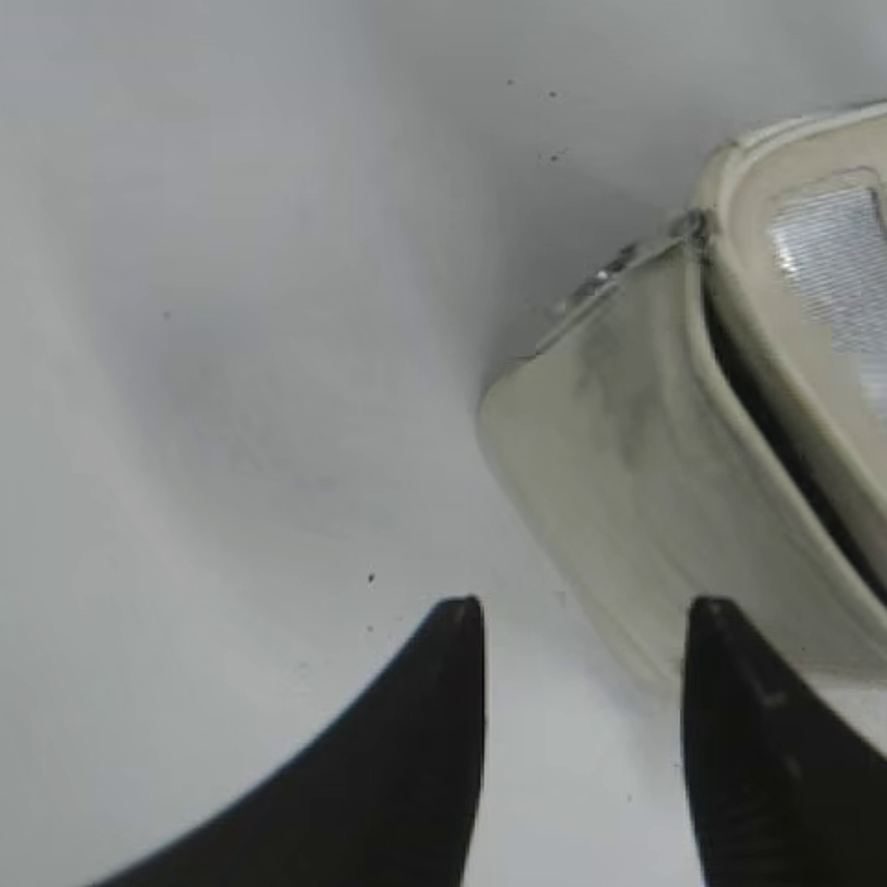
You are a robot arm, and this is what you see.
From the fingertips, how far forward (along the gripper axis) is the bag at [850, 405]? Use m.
0.083
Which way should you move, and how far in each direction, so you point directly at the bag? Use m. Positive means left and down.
[-0.057, -0.008]
